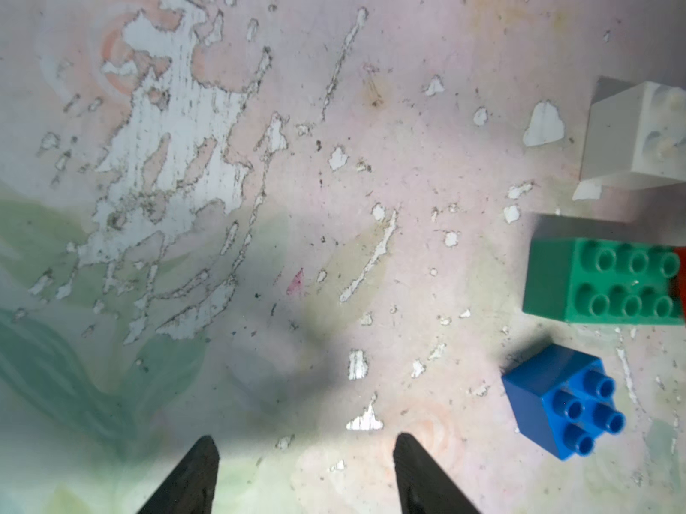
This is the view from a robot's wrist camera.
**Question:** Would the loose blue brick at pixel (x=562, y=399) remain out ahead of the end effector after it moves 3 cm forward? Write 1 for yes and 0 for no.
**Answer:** 0

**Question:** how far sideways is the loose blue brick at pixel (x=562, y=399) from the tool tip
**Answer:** Right 10.1 cm

